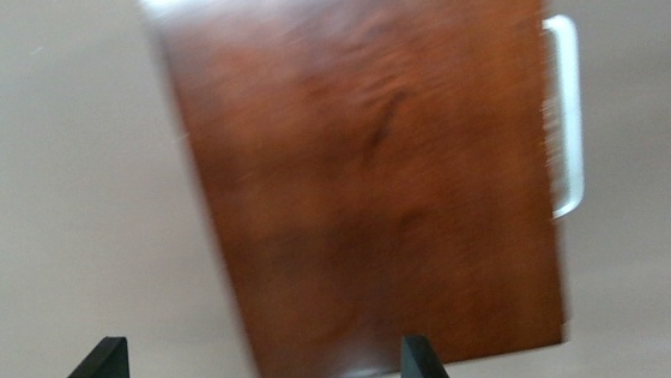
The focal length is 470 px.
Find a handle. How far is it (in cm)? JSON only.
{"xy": [560, 25], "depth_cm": 49.5}
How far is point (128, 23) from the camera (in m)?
0.51
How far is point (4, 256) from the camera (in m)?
0.59
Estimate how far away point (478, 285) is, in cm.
35.8
